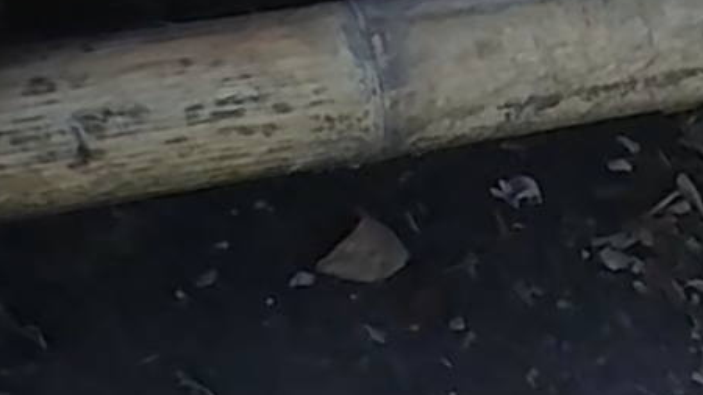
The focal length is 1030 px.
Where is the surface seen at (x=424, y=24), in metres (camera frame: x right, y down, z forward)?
(0.030, -0.071, 0.415)

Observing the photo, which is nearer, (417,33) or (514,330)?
(417,33)

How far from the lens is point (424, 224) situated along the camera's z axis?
96.3 cm

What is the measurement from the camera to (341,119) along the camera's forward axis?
406 millimetres

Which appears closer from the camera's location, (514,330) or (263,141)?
(263,141)

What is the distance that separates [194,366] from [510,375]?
0.810 feet

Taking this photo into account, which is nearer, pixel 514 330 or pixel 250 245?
pixel 514 330

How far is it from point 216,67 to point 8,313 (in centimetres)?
51.4

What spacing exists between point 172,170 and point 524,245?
0.587m

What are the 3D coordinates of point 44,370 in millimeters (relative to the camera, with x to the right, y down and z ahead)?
(-229, 130, 807)

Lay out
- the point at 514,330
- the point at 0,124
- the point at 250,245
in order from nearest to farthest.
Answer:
the point at 0,124
the point at 514,330
the point at 250,245

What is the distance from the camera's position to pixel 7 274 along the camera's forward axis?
884mm

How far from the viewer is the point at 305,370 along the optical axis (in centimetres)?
81.6

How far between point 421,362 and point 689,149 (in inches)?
16.76

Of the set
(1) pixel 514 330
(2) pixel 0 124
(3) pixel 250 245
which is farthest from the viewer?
(3) pixel 250 245

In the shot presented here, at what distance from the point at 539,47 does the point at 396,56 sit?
0.197ft

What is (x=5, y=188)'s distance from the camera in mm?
388

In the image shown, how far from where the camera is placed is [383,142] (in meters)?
0.419

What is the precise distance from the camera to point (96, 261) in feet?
2.923

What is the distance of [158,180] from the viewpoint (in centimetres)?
40.4

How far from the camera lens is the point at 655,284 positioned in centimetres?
89.5

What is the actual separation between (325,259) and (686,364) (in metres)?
0.313

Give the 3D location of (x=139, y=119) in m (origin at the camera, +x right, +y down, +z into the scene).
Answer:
(-0.077, -0.029, 0.389)
